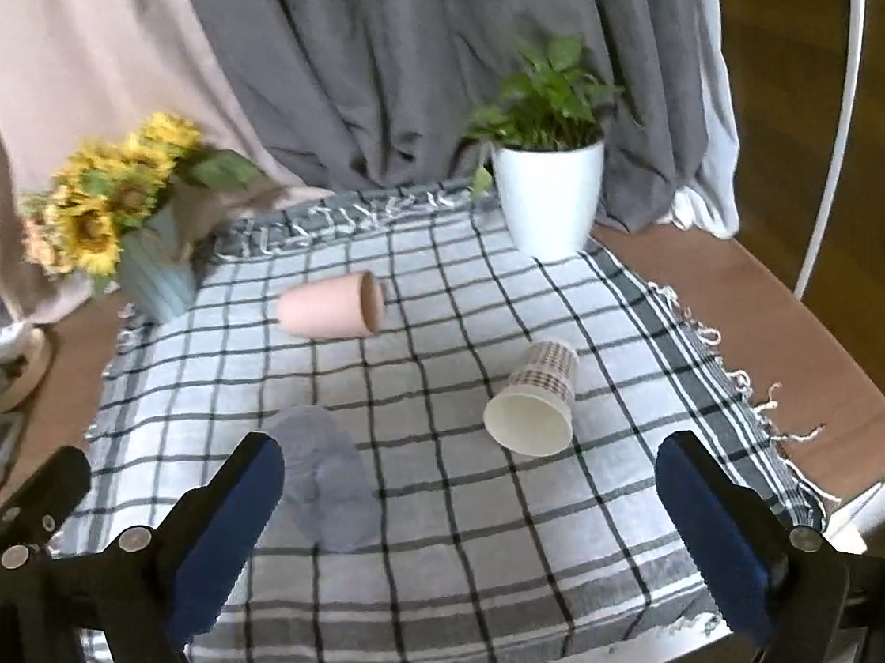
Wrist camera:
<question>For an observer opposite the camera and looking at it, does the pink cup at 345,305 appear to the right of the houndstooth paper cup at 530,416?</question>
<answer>Yes.</answer>
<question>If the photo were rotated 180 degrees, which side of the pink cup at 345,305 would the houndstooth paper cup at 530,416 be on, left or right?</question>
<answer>Left.</answer>
